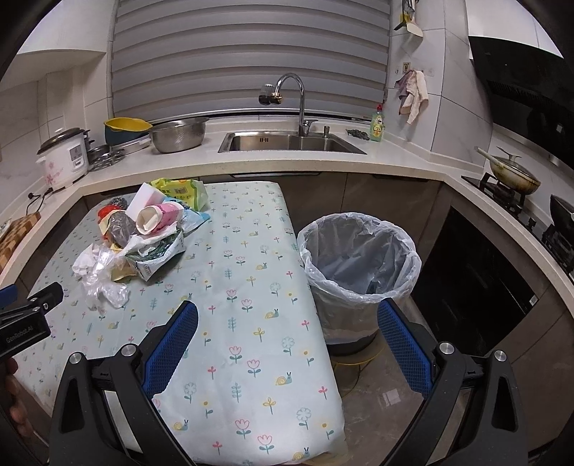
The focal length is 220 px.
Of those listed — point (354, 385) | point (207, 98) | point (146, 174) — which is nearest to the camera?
point (146, 174)

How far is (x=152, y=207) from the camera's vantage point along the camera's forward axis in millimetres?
333

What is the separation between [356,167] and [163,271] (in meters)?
0.668

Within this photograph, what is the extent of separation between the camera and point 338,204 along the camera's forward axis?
32.32 inches

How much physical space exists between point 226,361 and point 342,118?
137.0 centimetres

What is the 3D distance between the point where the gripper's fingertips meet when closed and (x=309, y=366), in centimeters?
16.3

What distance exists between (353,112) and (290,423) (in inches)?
57.42

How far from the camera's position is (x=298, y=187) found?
0.748m

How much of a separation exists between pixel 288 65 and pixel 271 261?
1.139 meters

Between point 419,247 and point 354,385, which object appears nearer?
point 354,385

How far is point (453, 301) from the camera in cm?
80.5

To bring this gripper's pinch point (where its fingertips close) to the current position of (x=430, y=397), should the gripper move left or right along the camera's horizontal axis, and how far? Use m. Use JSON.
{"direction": "right", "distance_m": 0.042}

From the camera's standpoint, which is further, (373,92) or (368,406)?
(373,92)

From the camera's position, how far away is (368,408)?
72.7cm

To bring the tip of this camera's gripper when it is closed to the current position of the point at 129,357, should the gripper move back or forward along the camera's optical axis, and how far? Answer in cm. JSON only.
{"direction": "back", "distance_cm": 7.0}

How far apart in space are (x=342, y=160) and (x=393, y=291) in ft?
1.684

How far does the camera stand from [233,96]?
3.289 feet

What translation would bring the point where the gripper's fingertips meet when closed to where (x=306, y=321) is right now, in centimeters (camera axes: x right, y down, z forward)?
(2.4, 7.5, 16.5)

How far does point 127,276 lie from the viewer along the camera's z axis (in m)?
0.333

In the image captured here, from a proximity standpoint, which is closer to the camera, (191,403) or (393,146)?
(191,403)

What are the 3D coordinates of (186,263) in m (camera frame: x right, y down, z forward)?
(-0.184, 0.041, 0.372)

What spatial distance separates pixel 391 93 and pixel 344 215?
1120 millimetres

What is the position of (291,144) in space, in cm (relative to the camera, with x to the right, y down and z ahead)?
(1.3, -50.7, 110.2)

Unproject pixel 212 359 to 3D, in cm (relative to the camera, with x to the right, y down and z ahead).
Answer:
(-9.5, 14.8, 23.8)

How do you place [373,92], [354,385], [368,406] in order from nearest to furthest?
[368,406] < [354,385] < [373,92]

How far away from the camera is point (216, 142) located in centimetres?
86.6

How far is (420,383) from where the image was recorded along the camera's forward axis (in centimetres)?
5.9
